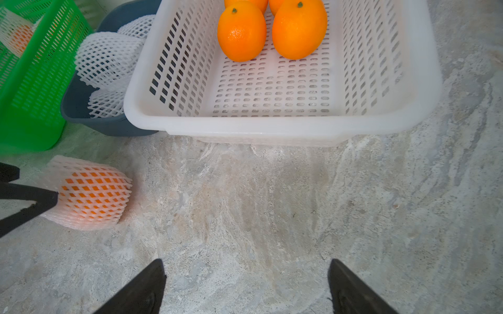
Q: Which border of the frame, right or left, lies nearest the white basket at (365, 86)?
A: right
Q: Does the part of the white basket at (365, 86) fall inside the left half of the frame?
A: no
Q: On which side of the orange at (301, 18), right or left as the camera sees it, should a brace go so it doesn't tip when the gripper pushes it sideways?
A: right
